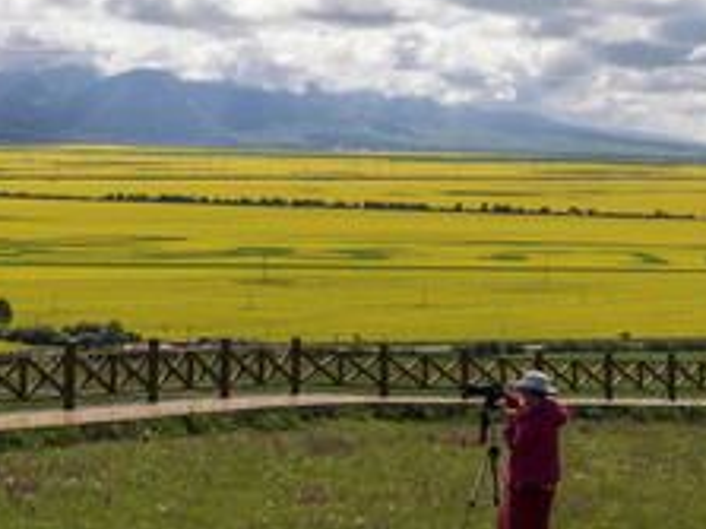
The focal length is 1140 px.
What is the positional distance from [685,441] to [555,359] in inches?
846

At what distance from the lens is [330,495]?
19.8m

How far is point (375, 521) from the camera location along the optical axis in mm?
18072

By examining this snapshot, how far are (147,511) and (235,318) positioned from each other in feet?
137

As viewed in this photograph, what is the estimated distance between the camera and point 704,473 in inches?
893

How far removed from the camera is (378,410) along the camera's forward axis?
3036 centimetres

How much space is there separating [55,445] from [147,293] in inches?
1799

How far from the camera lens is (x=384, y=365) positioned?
3213cm

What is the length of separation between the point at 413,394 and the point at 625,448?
947cm

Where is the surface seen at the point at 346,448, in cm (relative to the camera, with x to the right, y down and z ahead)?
(-4, 394, 2534)

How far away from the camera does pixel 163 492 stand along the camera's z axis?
20.0 meters

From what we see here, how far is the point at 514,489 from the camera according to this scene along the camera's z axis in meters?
14.2

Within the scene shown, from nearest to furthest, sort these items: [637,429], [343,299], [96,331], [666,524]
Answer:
[666,524] → [637,429] → [96,331] → [343,299]

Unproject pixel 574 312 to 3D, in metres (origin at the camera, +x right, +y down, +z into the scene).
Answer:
(12.59, 2.76, 63.84)

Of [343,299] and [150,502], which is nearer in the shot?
[150,502]

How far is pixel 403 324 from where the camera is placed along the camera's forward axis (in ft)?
191

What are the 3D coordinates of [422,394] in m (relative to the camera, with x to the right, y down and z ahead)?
(2.11, 3.75, 33.53)

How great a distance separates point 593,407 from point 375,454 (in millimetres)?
9974

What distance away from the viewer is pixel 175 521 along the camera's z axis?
59.6 feet

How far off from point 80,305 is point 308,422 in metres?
39.1

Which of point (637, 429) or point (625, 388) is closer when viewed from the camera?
point (637, 429)

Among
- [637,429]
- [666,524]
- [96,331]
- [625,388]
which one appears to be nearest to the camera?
[666,524]
